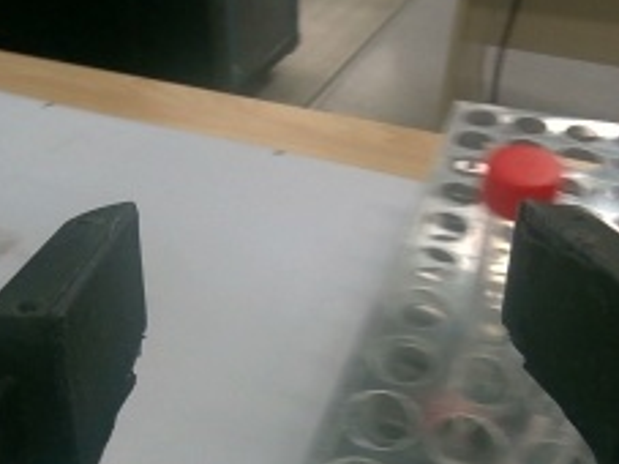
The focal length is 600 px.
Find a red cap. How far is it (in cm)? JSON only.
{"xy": [522, 178], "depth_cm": 14.9}
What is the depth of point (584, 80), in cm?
211.5
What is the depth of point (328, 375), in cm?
26.9
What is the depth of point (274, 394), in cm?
26.2
